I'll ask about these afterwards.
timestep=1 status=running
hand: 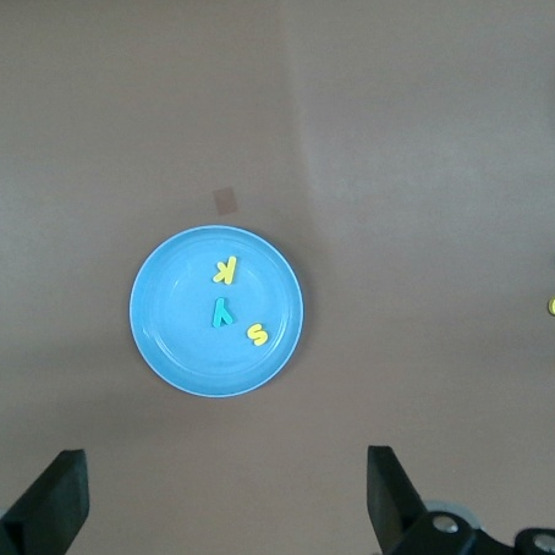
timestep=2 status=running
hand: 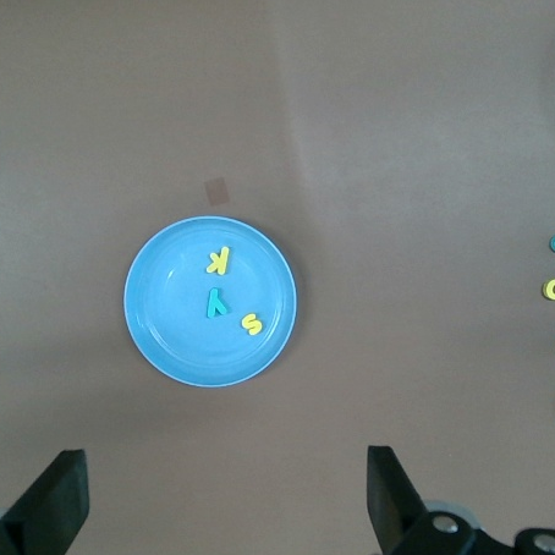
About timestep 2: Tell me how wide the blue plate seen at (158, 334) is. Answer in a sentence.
The span of the blue plate seen at (158, 334) from edge to edge is 20.0 cm.
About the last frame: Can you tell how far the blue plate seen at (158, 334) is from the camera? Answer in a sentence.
As far as I can tell, the blue plate seen at (158, 334) is 56.2 cm from the camera.
